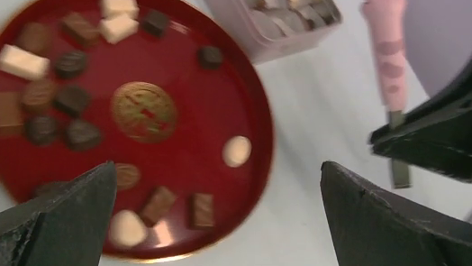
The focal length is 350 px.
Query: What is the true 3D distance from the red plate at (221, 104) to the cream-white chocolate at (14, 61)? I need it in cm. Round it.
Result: 22 centimetres
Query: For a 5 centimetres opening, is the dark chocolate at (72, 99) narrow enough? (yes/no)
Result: yes
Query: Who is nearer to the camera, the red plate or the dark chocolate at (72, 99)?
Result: the dark chocolate
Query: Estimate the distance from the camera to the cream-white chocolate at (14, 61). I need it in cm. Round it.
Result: 32 centimetres
